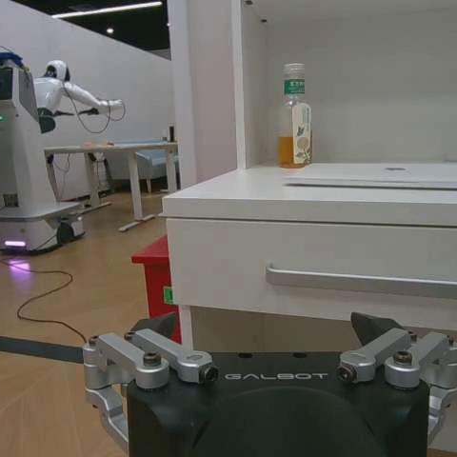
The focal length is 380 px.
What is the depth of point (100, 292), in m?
1.89
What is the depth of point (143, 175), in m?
4.75
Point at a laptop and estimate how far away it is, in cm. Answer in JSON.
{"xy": [432, 180], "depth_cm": 43.8}
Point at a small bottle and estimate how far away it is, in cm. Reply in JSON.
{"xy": [295, 113], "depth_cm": 68.7}
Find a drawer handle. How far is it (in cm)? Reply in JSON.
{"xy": [356, 283], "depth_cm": 38.7}
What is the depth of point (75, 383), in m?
1.20
